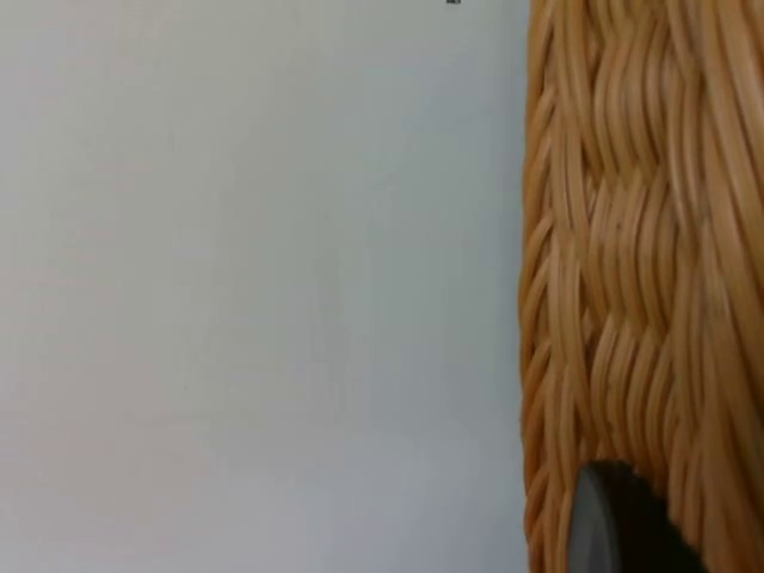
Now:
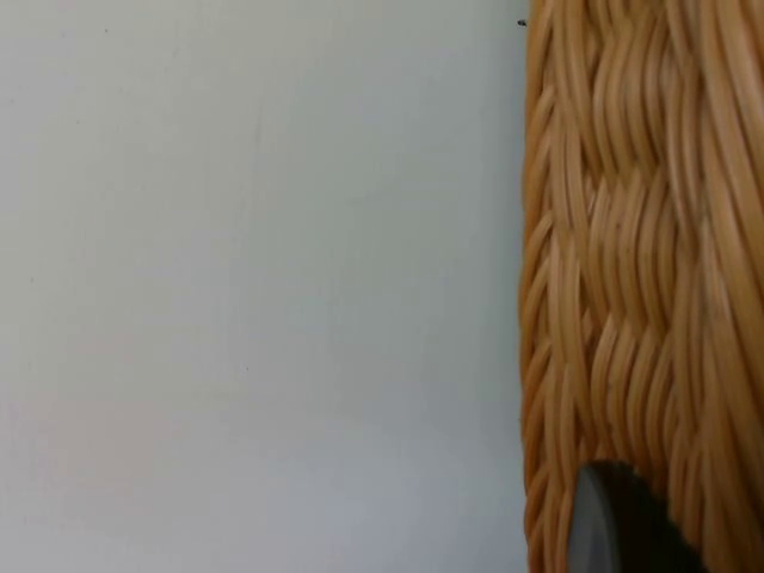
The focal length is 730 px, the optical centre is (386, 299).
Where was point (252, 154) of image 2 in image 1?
[171, 160]
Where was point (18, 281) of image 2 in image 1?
out of view
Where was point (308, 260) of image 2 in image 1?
[244, 266]
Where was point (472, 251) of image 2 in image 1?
[422, 239]
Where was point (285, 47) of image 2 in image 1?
[197, 43]
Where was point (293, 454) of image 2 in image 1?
[246, 469]
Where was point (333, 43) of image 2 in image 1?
[250, 34]
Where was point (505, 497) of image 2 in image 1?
[480, 488]
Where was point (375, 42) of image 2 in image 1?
[296, 28]
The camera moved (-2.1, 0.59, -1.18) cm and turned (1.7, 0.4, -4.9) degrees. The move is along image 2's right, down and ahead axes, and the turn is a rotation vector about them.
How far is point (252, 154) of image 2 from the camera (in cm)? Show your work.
In image 1: (171, 160)
Lens distortion: small
Without the rotation = (171, 160) rotated by (-1.7, -0.4, 4.9) degrees = (178, 164)
Disparity in x = 178 − 252 = -74 px
Pixels from centre = 178 − 386 = -208 px
Depth = (focal length × move right − pixels from centre × move ahead) / disparity = (730 × (-2.1) − (-208) × (-1.18)) / (-74) = (-1533 − 245.44) / (-74) = -1778.44 / (-74) = 24.0 cm
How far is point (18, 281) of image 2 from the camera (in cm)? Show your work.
In image 1: out of view, so can't triangulate
Estimated depth ≈ 20.7 cm
